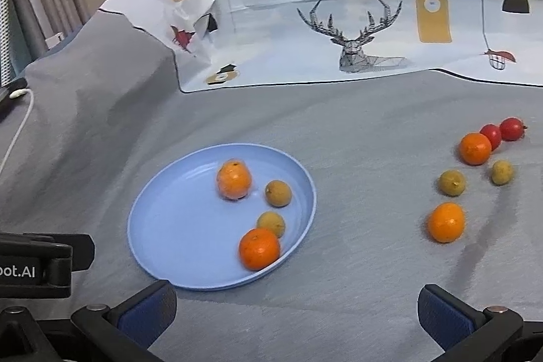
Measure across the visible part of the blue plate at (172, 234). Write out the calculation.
Real size ≈ 19.4 cm
Opposite edges: (134, 259), (310, 175)
Apparent size = √((310 - 134)² + (259 - 175)²) = 195 px
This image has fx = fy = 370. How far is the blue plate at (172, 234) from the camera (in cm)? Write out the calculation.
Depth = focal length × real size / apparent size = 370 × 19.4 / 195 = 36.8 cm
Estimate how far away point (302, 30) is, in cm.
64.7
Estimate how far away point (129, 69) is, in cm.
45.9
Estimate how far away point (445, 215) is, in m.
0.322
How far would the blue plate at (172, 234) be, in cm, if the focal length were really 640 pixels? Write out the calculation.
Depth = focal length × real size / apparent size = 640 × 19.4 / 195 = 63.7 cm
